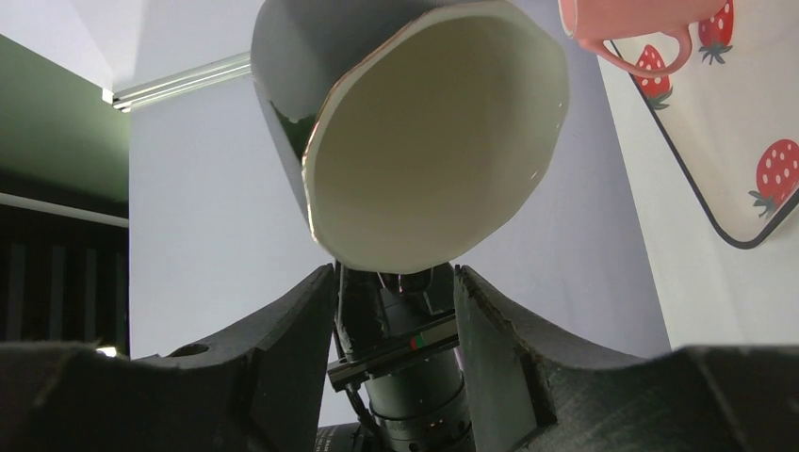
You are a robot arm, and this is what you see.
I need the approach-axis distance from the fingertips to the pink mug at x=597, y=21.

23.9 cm.

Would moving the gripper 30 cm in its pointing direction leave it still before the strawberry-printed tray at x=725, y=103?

Nope.

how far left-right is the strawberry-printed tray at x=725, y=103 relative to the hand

26.0 cm to the right.

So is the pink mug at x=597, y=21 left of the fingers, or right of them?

Right.

